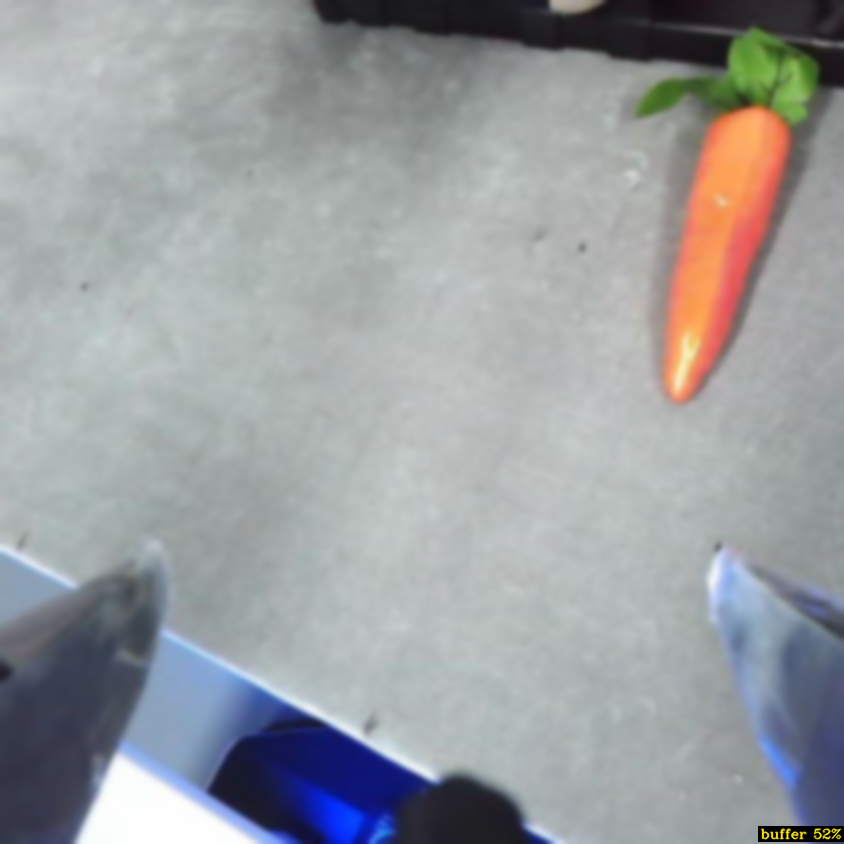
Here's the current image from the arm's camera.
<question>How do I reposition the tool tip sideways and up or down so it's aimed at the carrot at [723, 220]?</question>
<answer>right: 12.3 cm, up: 2.7 cm</answer>
